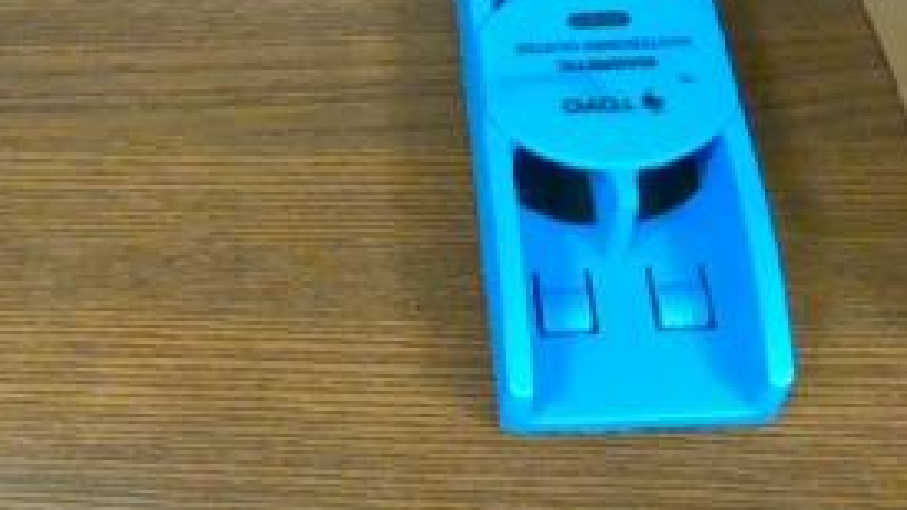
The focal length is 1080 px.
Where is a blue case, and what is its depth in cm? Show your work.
Position in the image: (640, 309)
Edge pixels: (473, 168), (750, 139)
Size in pixels = √((750 − 473)² + (168 − 139)²) = 279 px
True size ≈ 5.4 cm
Distance = focal length × true size ÷ size in pixels = 1080 × 5.4 ÷ 279 = 20.9 cm
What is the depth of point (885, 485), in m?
0.20
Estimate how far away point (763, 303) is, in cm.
19.2
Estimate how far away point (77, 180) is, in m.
0.24
